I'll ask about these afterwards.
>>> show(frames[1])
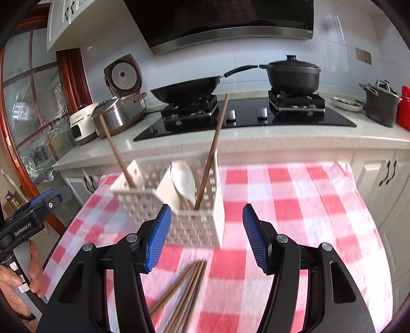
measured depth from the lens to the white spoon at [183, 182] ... 246 millimeters
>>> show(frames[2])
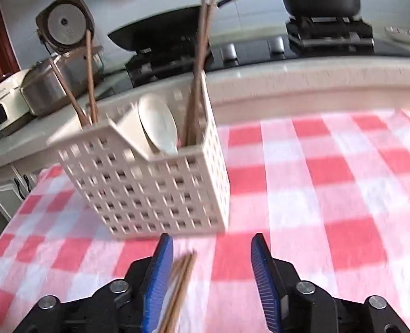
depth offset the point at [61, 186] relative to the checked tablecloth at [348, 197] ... 212 millimeters
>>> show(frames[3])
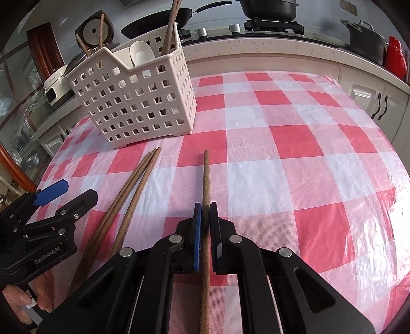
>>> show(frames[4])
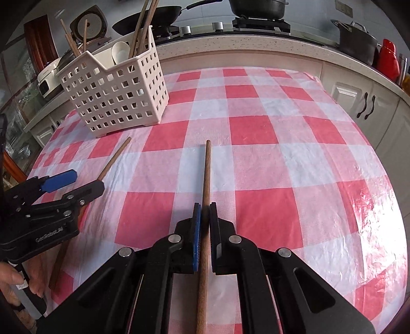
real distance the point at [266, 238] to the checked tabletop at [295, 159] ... 91 millimeters
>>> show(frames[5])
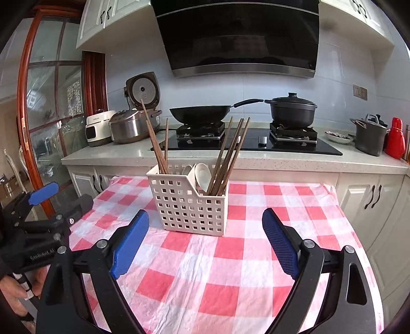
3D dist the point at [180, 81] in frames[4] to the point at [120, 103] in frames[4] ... 189 millimeters
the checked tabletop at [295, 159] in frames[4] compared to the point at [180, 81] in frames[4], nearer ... The checked tabletop at [295, 159] in frames[4]
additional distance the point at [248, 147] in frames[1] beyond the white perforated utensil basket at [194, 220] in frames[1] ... 183 millimeters
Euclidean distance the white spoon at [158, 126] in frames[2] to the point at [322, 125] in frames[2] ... 276 millimeters
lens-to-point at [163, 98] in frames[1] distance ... 589 millimeters
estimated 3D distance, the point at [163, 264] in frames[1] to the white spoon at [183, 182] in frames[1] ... 153 millimeters
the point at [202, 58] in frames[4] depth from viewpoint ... 336 millimeters
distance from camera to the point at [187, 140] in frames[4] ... 190 millimeters
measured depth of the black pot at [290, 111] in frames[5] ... 569 millimeters
